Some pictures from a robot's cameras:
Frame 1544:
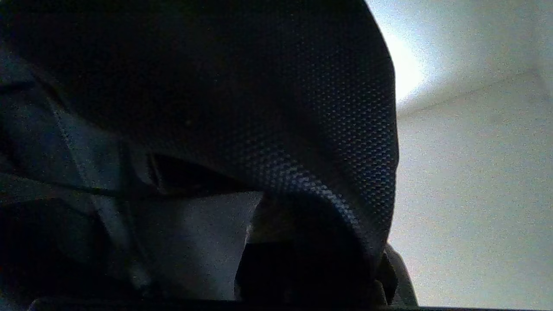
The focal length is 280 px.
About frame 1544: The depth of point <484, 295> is 49.6 centimetres.
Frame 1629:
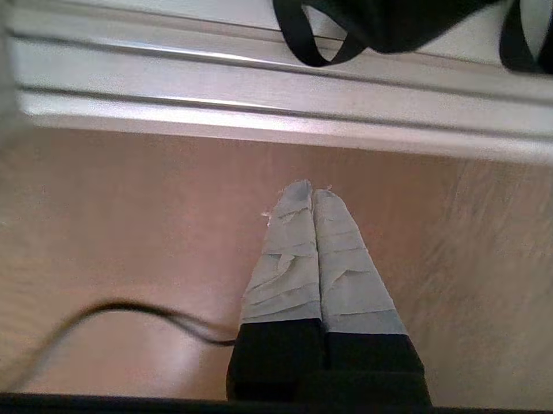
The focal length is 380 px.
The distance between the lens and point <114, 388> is 51.3 centimetres.
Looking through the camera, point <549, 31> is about 40.9 centimetres away.
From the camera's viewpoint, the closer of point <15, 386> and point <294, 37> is point <294, 37>.
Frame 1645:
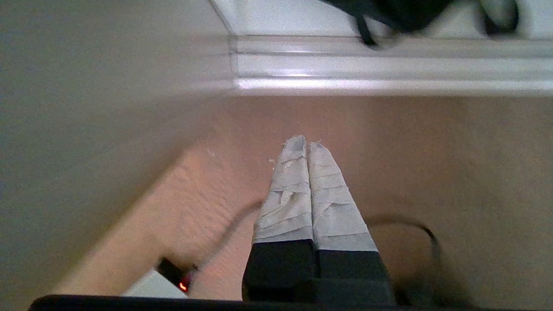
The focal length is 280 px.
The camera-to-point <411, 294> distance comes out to 69.9 centimetres.
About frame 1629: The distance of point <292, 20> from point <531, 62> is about 27.2 centimetres.
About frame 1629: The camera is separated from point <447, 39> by 38.3 centimetres.
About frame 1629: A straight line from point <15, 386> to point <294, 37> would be 53.0 centimetres long.
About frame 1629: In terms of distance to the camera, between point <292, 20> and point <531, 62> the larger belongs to point <531, 62>.
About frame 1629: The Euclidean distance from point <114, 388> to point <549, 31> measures 69.3 centimetres.
